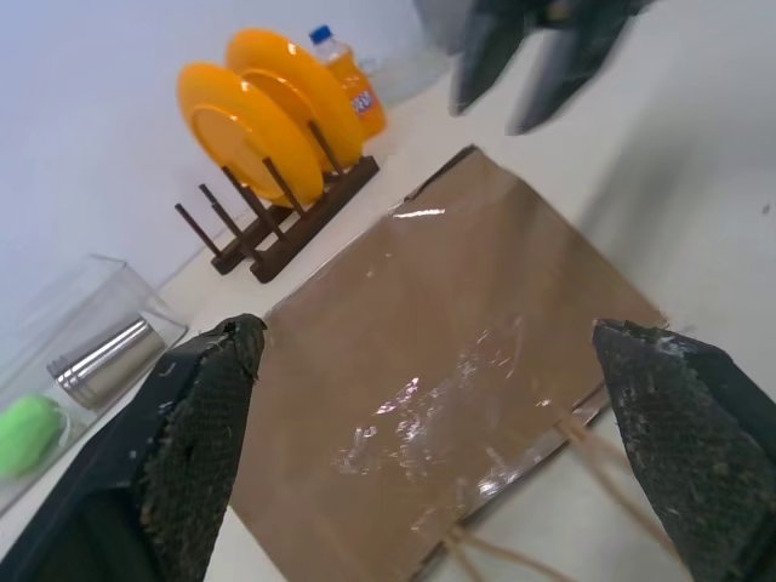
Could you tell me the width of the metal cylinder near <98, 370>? Probably around 5.7 centimeters.
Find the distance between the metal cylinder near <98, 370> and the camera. 44.9 centimeters from the camera.
